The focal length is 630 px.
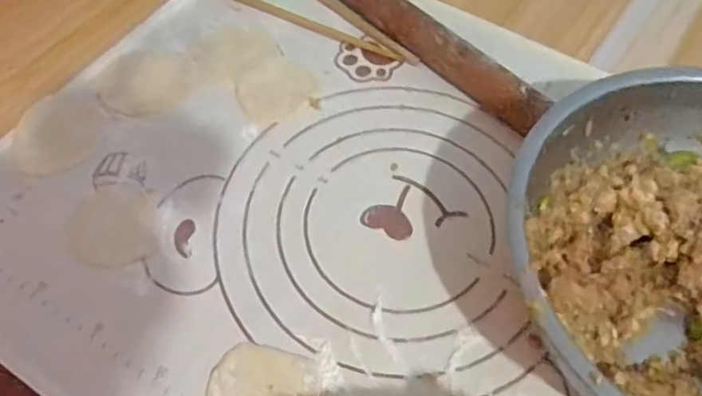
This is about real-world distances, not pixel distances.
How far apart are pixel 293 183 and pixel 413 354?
13.9cm

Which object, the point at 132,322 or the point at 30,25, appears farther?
the point at 30,25

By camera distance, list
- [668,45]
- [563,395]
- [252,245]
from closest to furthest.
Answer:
1. [563,395]
2. [252,245]
3. [668,45]

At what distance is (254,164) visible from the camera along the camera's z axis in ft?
1.398

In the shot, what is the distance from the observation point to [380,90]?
468mm

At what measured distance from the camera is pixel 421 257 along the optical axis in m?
0.391

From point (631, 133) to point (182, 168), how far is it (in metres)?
0.296

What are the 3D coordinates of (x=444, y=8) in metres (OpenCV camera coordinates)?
(0.073, -0.148, 0.488)

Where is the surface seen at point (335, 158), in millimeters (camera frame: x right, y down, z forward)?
(-11, -27, 431)

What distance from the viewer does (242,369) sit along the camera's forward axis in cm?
34.8

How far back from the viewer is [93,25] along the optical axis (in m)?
0.508

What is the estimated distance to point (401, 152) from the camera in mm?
435

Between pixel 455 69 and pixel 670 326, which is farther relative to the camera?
pixel 455 69

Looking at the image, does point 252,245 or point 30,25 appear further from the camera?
point 30,25

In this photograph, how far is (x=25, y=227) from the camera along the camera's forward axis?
403 mm

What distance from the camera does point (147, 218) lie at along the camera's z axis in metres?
0.404

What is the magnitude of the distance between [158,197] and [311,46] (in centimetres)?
17.1

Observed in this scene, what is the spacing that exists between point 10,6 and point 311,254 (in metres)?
0.356

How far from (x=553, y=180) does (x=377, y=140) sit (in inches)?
4.83

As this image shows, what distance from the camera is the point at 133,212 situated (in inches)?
15.98

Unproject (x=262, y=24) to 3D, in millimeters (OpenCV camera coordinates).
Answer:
(-72, -141, 508)

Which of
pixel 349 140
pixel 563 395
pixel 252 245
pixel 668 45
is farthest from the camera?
pixel 668 45

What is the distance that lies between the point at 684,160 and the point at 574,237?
0.300ft
